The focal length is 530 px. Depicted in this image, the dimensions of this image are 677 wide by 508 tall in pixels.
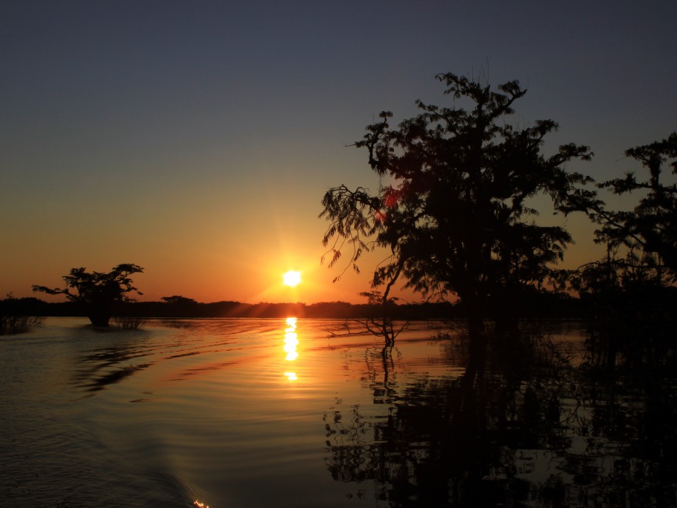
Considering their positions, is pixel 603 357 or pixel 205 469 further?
pixel 603 357

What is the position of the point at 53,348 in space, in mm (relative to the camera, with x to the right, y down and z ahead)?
(-15009, 4997, 27657)

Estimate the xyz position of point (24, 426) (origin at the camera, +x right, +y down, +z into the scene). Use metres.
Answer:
(-5.79, 3.18, 9.69)

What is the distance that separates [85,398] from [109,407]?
1.46 metres

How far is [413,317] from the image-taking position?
2823 inches

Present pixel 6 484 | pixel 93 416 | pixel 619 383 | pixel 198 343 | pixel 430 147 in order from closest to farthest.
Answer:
pixel 6 484, pixel 93 416, pixel 619 383, pixel 430 147, pixel 198 343

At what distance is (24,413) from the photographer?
11.0 m

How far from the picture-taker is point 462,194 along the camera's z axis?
83.8ft

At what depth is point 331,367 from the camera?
19.6 m

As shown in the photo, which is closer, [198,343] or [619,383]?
[619,383]

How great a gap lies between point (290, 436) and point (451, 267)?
60.6ft

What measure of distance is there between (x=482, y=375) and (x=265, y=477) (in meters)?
10.6

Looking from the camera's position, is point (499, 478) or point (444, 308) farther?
point (444, 308)

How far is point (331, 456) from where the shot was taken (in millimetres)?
7632

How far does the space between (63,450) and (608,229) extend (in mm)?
18354

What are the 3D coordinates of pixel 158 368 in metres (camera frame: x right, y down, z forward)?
(-6.91, 4.38, 20.23)

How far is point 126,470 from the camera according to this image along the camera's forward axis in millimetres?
7250

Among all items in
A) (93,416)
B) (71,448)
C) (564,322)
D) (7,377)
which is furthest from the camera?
(564,322)

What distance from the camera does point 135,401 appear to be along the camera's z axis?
13.1 m

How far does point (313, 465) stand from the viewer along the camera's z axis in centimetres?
727

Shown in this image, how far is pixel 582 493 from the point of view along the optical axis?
236 inches

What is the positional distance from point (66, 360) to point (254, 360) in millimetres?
7878

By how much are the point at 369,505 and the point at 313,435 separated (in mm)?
3291
